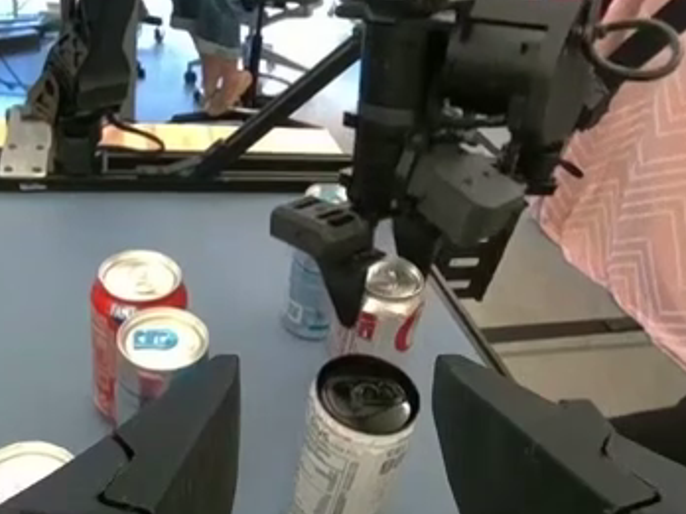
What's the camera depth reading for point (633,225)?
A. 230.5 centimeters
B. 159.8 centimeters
A.

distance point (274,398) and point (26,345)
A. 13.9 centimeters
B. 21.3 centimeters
B.

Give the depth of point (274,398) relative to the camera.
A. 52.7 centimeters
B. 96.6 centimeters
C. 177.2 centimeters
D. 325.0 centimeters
A.

